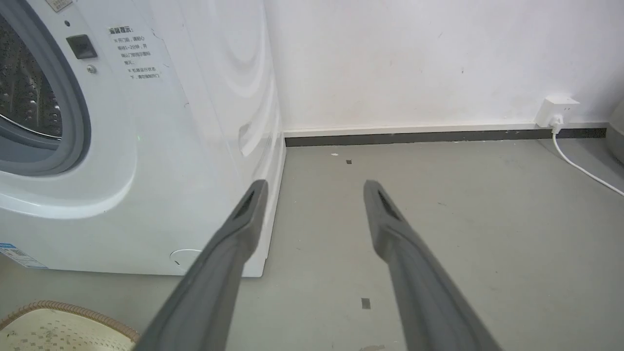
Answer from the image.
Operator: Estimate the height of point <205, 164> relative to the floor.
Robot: about 34.2 cm
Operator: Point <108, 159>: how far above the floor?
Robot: about 33.9 cm
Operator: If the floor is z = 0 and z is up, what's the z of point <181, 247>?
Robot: about 14.8 cm
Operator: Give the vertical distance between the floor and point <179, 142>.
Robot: about 37.6 cm
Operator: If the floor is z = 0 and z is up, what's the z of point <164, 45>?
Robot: about 47.8 cm
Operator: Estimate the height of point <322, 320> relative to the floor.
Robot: about 0.0 cm
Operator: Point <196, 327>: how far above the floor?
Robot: about 46.5 cm
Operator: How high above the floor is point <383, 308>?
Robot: about 0.0 cm
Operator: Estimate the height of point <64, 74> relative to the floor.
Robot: about 45.7 cm
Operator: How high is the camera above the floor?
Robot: about 52.6 cm
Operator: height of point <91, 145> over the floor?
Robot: about 36.3 cm
